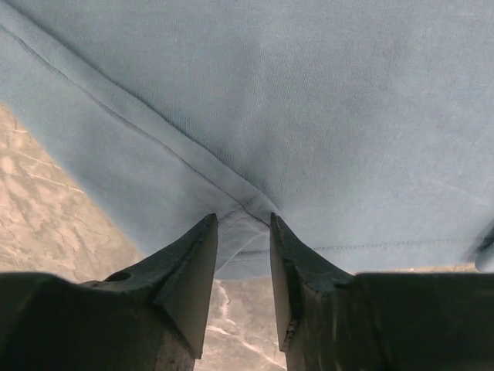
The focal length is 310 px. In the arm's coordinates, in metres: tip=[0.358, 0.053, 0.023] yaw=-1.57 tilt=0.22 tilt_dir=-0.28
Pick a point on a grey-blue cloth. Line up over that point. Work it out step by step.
Grey-blue cloth: pixel (338, 116)
Going straight down, the gripper lands at: (241, 210)
Error right in the image ≈ 0.042 m
Error up in the image ≈ 0.050 m
Image right, in the arm's axes = (cos(yaw), sin(yaw)) = (cos(-1.57), sin(-1.57)) = (0.001, -1.000)
Image up, in the arm's axes = (-sin(yaw), cos(yaw)) = (1.000, 0.001)
Move = error right * image right + error up * image up = 0.042 * (0.001, -1.000) + 0.050 * (1.000, 0.001) = (0.050, -0.042) m
Goal = tip + move = (0.358, 0.053) + (0.050, -0.042) = (0.408, 0.011) m
Distance to move = sqrt(0.050^2 + (-0.042)^2) = 0.065 m
Lined up before the move (within 0.02 m)? 0.065 >= 0.02, so no
